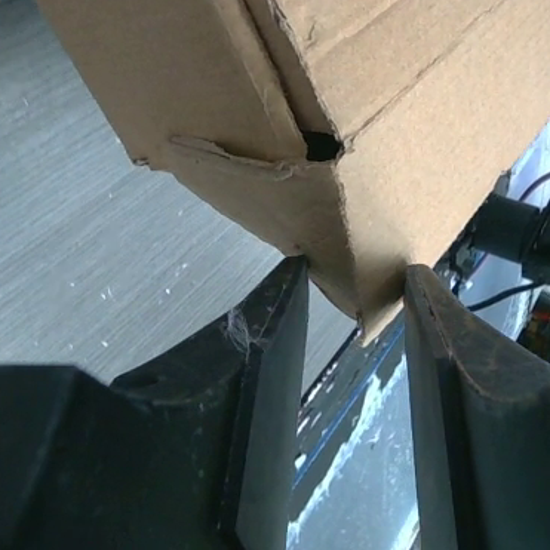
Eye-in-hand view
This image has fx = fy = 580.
> Which side of the fingers is the brown cardboard box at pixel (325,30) on, and how far over? Reply in plain English.
Around 0.4 centimetres to the left.
> What's the approach distance from the fingertips to the brown cardboard box? Reply in plain English.
Close to 0.6 centimetres.
